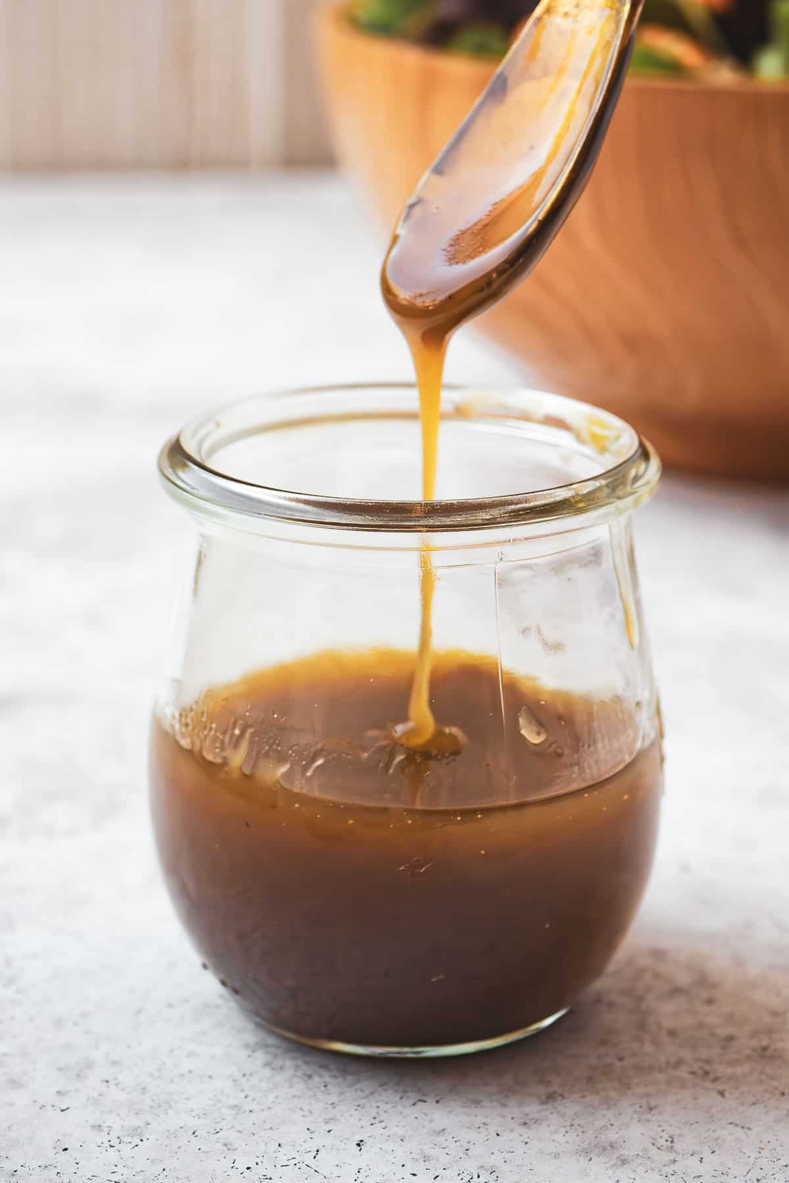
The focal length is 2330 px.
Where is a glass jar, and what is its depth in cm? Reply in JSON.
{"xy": [327, 703], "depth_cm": 32.0}
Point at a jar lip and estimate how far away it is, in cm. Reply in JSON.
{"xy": [414, 517], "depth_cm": 30.4}
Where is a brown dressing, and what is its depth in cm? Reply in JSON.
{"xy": [400, 848], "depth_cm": 31.1}
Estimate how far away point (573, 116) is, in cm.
32.4
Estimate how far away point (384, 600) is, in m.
0.323
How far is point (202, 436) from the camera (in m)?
0.338
